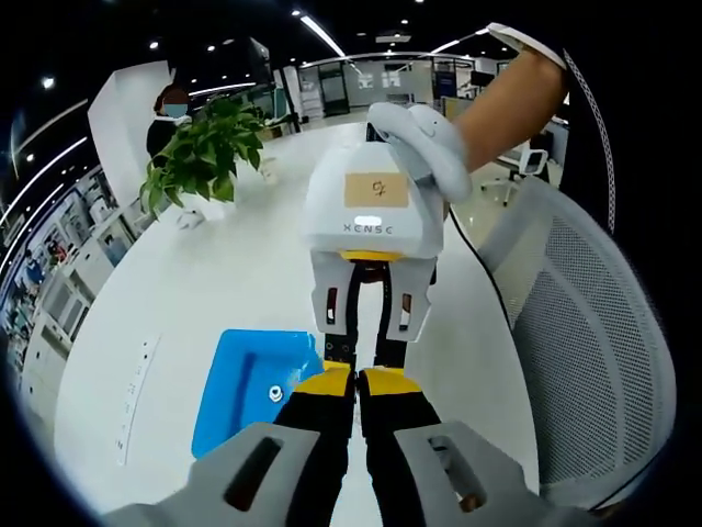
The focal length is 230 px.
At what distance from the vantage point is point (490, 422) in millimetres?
171

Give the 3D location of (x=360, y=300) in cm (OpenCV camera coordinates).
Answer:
(0.7, 4.9, 32.1)

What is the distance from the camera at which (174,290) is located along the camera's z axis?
1.280 ft

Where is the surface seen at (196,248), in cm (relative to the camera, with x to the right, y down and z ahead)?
(-40.8, -4.2, 49.5)

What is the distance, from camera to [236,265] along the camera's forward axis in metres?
0.42

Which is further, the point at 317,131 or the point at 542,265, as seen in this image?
the point at 317,131

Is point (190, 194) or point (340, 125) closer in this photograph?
point (190, 194)

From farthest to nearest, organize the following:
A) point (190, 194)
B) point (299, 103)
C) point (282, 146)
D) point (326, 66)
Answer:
point (299, 103) → point (326, 66) → point (282, 146) → point (190, 194)

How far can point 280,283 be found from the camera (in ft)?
1.20

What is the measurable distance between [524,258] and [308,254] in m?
0.36

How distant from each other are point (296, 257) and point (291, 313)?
0.402ft

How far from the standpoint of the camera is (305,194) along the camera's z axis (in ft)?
1.96

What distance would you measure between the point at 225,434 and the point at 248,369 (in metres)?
0.10

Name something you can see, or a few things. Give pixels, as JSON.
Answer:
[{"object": "mesh office chair", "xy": [591, 351]}]

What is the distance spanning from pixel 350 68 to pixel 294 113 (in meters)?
4.90

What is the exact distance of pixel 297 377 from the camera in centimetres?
24.5

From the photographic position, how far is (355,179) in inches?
3.73

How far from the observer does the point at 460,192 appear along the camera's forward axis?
0.10 metres
